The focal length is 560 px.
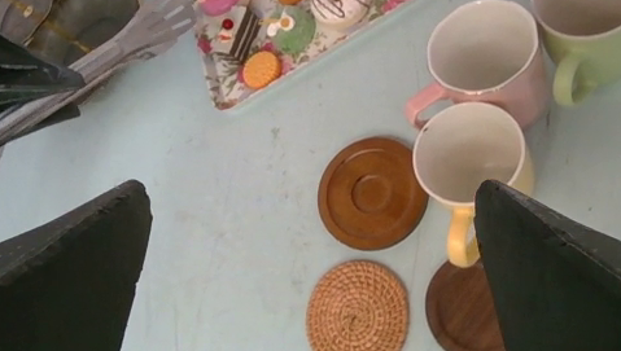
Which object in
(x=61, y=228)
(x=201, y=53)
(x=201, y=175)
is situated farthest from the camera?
(x=201, y=53)

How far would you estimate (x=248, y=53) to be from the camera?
0.674 m

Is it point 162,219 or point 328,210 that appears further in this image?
point 162,219

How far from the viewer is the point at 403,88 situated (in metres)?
0.563

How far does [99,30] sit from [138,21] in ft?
1.271

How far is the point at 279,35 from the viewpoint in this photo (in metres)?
0.632

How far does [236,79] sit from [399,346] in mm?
362

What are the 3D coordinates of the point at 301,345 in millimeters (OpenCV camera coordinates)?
(-8, 155, 527)

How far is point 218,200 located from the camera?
628 mm

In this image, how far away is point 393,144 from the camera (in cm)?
53.6

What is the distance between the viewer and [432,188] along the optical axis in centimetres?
41.4

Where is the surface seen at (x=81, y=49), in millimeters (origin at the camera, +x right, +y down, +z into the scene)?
(-351, -193, 838)

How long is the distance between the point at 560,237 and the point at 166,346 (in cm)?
55.8

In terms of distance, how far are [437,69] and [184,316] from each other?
367 millimetres

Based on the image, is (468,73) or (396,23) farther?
(396,23)

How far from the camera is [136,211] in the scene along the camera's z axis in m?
0.140

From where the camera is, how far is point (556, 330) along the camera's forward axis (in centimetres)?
10.1

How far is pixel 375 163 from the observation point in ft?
1.773

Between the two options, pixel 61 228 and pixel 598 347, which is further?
pixel 61 228

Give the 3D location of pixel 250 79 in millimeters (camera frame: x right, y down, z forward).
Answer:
(-70, -113, 648)

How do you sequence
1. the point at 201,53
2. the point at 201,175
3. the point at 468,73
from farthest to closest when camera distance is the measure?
the point at 201,53 → the point at 201,175 → the point at 468,73

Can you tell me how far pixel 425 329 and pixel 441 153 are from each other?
15.2cm

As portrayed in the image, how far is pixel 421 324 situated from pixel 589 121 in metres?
0.222
